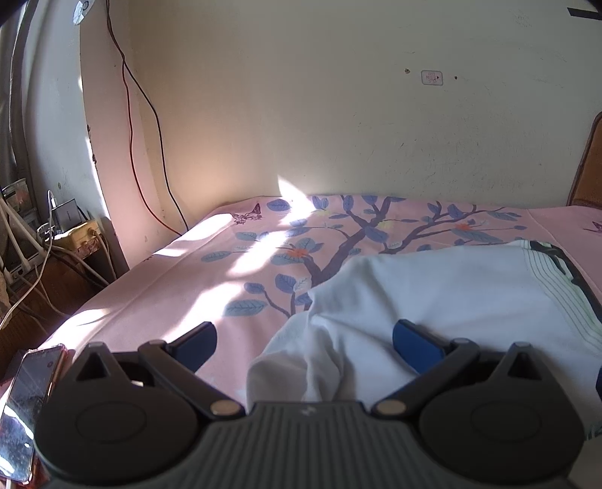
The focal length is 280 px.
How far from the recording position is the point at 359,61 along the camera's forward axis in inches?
13.67

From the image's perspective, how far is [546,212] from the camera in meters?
0.336

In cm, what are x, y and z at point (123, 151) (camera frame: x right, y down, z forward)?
(-37.7, -22.1, 45.5)

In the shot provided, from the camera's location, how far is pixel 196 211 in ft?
1.835

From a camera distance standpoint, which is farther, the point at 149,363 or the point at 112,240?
the point at 112,240

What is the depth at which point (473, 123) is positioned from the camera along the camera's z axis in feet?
1.124

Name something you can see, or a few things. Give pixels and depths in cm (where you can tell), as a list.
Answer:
- cream wall (339, 113): 40.0 cm
- phone (26, 406)
- small white shirt (433, 290)
- pink floral bedsheet (211, 271): 30.9 cm

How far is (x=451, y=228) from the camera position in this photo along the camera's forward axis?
0.333 meters

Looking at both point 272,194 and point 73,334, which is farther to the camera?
point 272,194

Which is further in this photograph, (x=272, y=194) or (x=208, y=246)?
(x=272, y=194)

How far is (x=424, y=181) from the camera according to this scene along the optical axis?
0.415 m

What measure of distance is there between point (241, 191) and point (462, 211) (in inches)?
15.43

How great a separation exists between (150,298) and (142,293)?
0.063 ft

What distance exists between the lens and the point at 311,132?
16.87 inches

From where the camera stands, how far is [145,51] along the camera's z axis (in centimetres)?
39.4

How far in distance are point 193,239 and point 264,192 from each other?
0.540 ft

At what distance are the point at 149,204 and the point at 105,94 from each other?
26.8 cm

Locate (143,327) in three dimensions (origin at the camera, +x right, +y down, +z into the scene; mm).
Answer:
(-153, 64, 224)
